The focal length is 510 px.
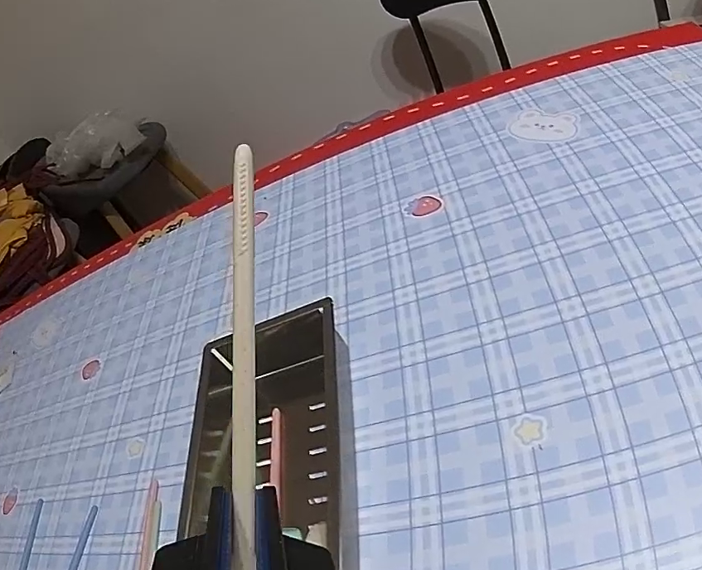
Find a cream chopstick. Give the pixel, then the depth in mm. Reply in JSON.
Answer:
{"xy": [243, 316], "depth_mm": 128}

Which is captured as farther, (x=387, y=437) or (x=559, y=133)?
(x=559, y=133)

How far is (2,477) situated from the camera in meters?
0.408

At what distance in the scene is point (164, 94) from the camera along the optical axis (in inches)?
47.04

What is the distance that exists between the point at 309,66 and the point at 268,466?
1109 millimetres

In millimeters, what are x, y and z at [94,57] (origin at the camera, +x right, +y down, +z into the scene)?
(-608, -613, 1097)

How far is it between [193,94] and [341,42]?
396mm

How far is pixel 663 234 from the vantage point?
0.290 meters

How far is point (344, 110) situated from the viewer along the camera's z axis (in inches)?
50.18

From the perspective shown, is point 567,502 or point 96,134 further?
point 96,134

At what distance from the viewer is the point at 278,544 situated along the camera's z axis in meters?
0.092

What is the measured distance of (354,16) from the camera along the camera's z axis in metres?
1.107

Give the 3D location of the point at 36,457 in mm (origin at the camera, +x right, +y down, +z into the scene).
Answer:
(-302, 162, 404)

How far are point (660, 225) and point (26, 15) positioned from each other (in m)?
1.377

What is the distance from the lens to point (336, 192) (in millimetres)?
477

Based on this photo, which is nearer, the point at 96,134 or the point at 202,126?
the point at 96,134

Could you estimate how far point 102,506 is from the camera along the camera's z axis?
0.327 meters

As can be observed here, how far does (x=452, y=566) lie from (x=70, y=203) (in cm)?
109.7
